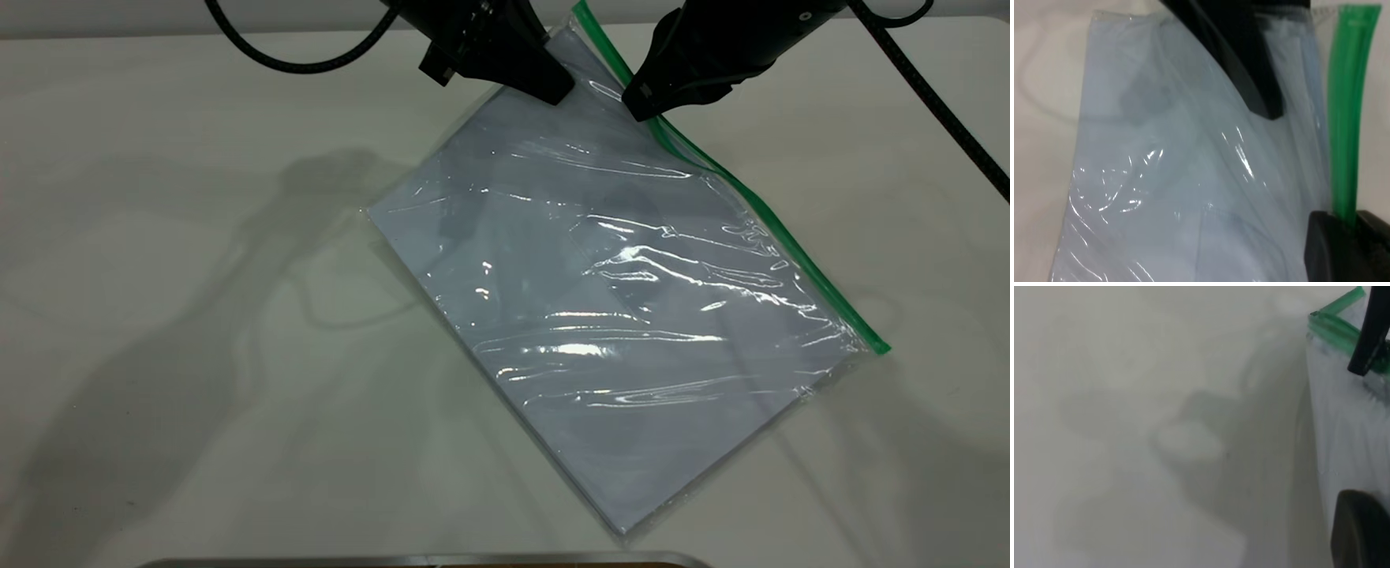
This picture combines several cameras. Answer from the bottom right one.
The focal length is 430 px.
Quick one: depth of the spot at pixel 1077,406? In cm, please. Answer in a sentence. The depth of the spot at pixel 1077,406 is 32.4 cm.
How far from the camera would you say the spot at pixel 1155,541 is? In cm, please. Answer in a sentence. Seen from the camera, the spot at pixel 1155,541 lies at a depth of 27.1 cm.
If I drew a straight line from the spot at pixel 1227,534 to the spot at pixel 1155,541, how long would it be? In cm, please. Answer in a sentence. A string stretched from the spot at pixel 1227,534 to the spot at pixel 1155,541 would measure 4.6 cm.
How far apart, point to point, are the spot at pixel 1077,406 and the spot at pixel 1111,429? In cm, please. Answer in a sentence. A string stretched from the spot at pixel 1077,406 to the spot at pixel 1111,429 would measure 3.4 cm.
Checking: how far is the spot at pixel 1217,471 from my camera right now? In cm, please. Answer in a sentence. The range from the camera to the spot at pixel 1217,471 is 30.0 cm.
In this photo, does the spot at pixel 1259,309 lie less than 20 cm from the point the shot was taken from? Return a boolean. false
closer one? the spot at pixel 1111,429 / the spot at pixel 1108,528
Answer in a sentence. For the spot at pixel 1111,429 versus the spot at pixel 1108,528, closer to the camera is the spot at pixel 1108,528.
